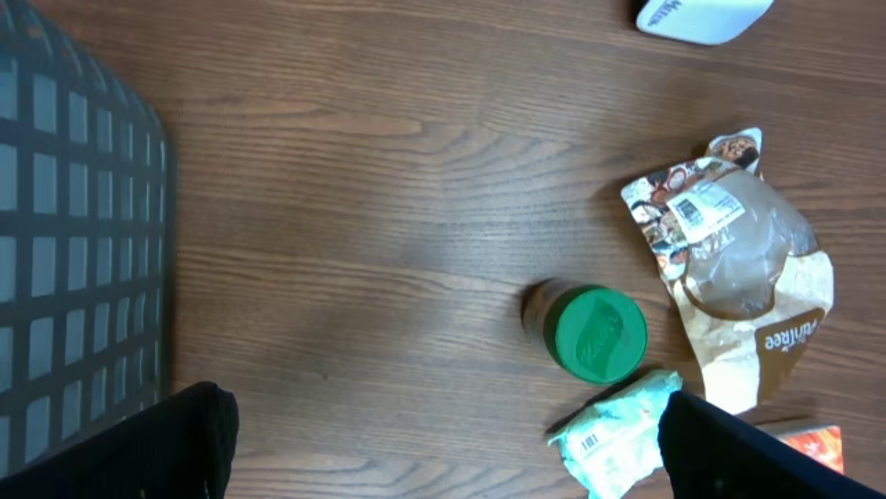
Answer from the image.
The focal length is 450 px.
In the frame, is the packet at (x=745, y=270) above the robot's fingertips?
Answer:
Yes.
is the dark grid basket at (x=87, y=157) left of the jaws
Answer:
Yes.
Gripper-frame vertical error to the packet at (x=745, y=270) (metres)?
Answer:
Down 0.100 m.
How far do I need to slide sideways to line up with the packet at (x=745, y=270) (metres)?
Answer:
Right 0.242 m.
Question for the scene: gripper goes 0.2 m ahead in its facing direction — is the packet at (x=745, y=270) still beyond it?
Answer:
Yes.
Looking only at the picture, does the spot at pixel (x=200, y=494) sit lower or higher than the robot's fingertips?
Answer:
Lower.
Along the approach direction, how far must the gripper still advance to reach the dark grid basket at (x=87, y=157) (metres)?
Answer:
0.148 m.
